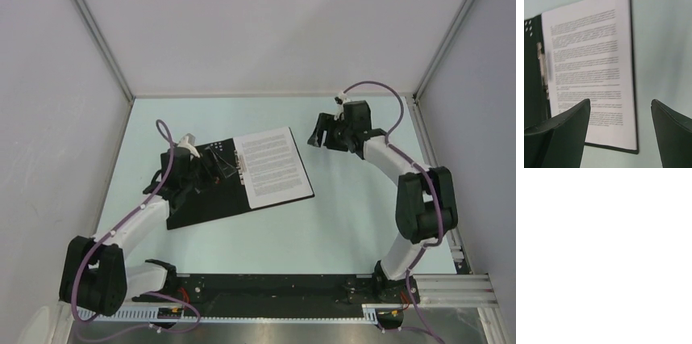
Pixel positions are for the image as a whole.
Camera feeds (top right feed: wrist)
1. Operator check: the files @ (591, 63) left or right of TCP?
Left
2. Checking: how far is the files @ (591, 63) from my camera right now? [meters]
0.297 meters
